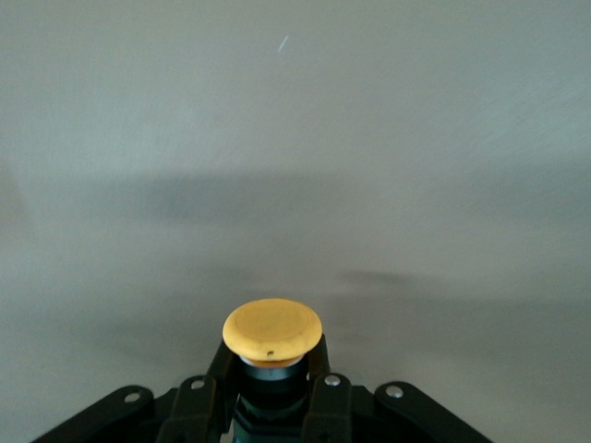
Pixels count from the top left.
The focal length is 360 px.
[INFO] point (469, 138)/the button at (272, 330) farther from lens: point (469, 138)
[INFO] point (45, 417) distance from lens (millimetres): 290
[INFO] Euclidean distance the button at (272, 330) to point (45, 417) (millimetres): 270
[INFO] range point (469, 138) to point (407, 212) (millimetres): 51
[INFO] point (205, 259) range from camera (millimetres): 235
[INFO] camera range to point (407, 212) (millimetres): 205
[INFO] point (160, 216) distance from viewpoint (millimetres): 236
